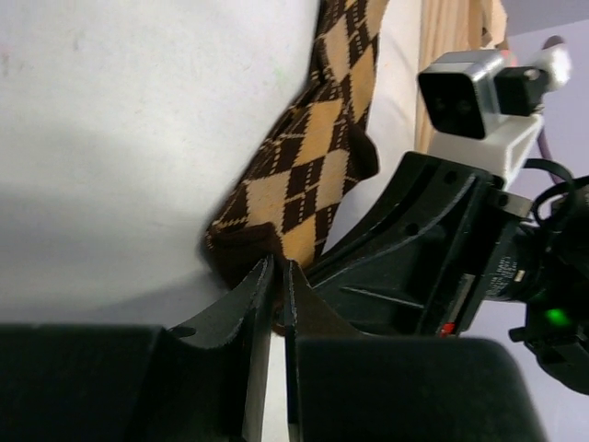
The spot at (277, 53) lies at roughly 7.5 inches from the camera.
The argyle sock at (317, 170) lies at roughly 8.2 inches from the camera.
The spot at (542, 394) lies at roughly 26.8 inches from the camera.
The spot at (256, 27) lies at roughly 6.9 inches from the camera.
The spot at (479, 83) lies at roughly 7.1 inches from the camera.
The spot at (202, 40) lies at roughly 5.9 inches from the camera.
